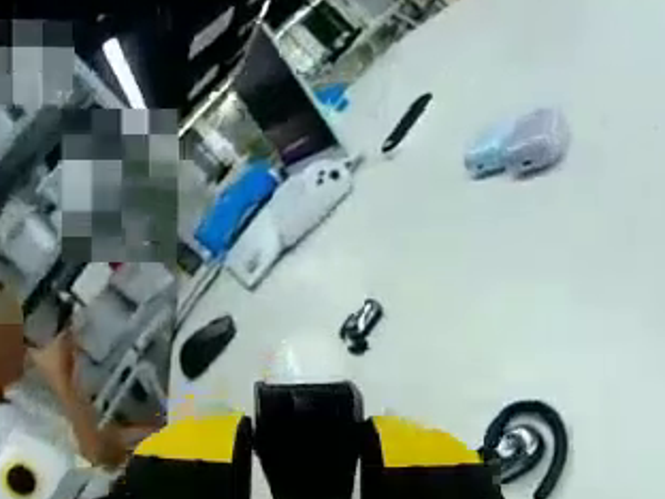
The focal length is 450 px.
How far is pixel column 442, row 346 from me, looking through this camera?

around 243 millimeters

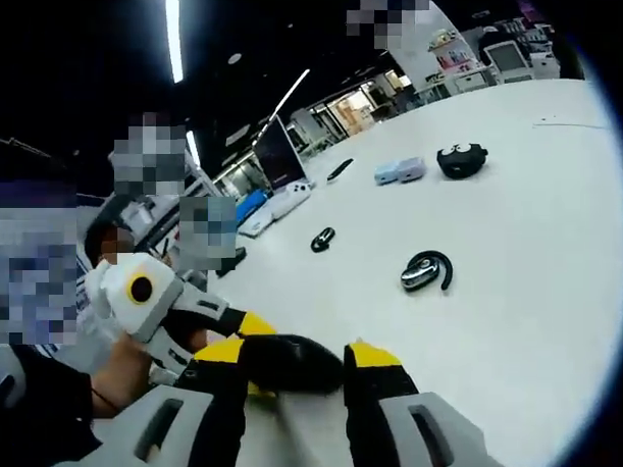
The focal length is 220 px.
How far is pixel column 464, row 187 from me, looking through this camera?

around 203 millimeters

